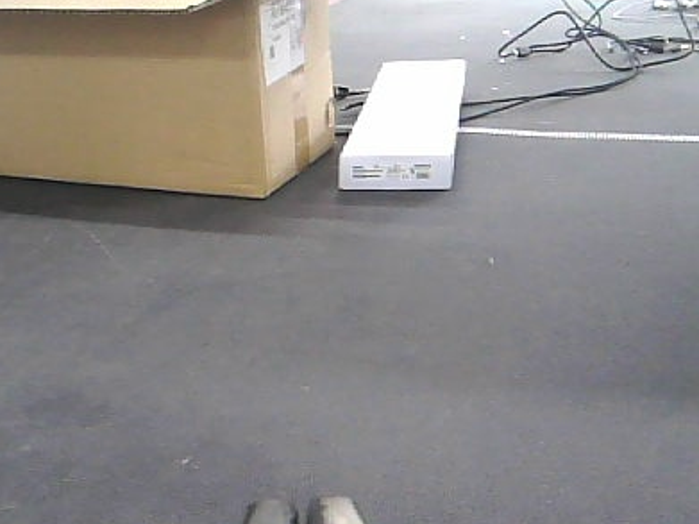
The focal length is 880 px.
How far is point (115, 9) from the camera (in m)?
0.925
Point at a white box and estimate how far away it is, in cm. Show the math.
Position in the image: (401, 140)
Opposite edges: (354, 124), (458, 124)
Apparent span = 458 - 354 = 104 px
Actual span ≈ 13.8 cm
Distance from the camera = focal length × actual span / apparent span = 880 × 13.8 / 104 = 116.8 cm
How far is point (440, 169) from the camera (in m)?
1.078
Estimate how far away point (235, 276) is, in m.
0.896
